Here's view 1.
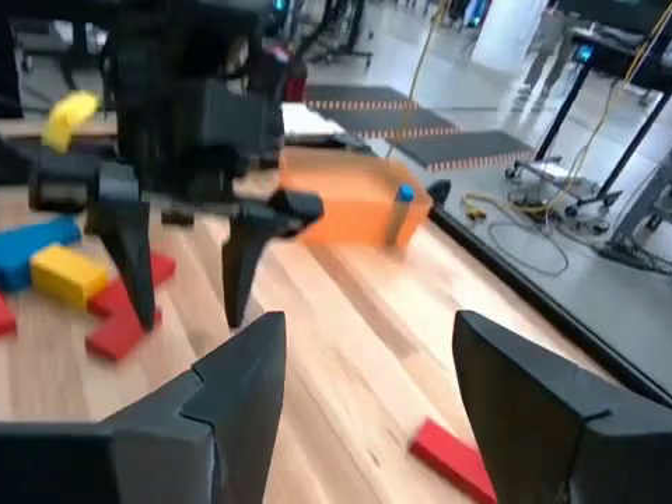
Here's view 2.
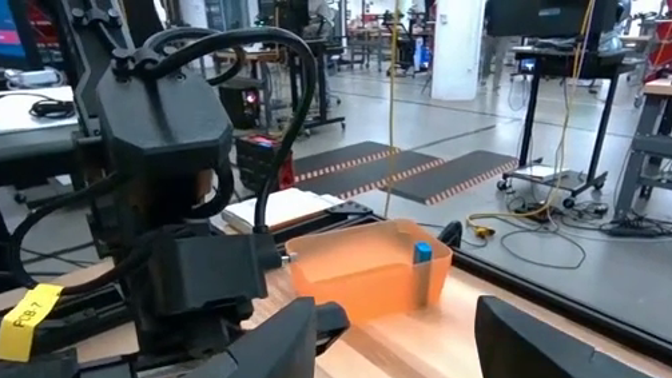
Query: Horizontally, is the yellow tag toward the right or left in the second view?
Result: Left
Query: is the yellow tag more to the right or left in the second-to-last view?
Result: Left
